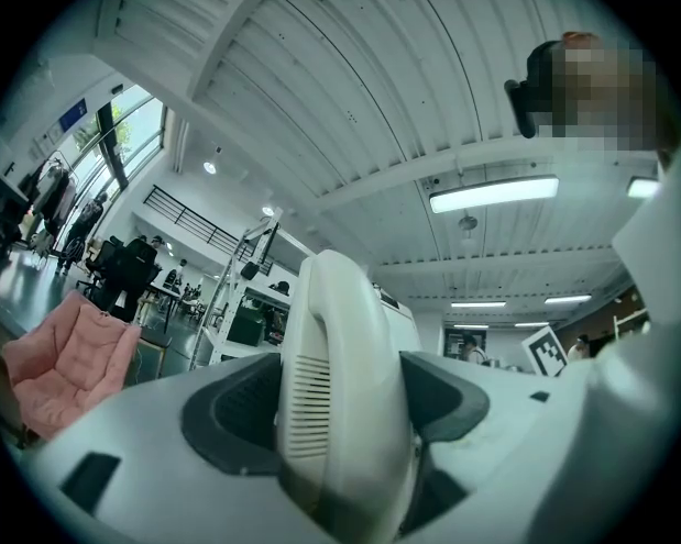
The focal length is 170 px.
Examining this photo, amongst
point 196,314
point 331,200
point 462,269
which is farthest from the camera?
point 196,314

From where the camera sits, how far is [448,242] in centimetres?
222.2

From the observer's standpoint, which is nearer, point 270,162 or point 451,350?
point 270,162

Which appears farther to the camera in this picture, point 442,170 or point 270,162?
point 270,162

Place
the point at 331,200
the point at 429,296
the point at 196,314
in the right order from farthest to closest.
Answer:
the point at 196,314 > the point at 429,296 > the point at 331,200

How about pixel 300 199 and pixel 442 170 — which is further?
pixel 300 199

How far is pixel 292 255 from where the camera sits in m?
1.475

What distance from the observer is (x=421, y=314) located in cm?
503.7

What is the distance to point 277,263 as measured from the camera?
68.44 inches

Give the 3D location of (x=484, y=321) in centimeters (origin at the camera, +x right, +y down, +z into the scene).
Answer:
(470.7, 164.4, 429.9)

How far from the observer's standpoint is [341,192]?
1819 millimetres

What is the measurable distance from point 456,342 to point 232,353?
6.703 meters

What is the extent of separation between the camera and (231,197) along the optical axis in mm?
5788

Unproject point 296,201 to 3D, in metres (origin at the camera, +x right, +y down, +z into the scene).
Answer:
(-0.545, -0.874, 1.909)

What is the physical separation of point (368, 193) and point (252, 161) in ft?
4.264

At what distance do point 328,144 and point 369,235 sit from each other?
1.547 meters

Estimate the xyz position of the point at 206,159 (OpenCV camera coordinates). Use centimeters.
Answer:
(-496.6, -414.1, 434.2)

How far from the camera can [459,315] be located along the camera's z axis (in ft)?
15.928

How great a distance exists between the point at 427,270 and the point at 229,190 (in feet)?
24.745

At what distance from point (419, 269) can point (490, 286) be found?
1.810 meters

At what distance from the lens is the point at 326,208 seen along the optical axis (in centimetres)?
203.3

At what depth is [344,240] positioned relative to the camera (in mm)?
2498

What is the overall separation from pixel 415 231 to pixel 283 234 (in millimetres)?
1898
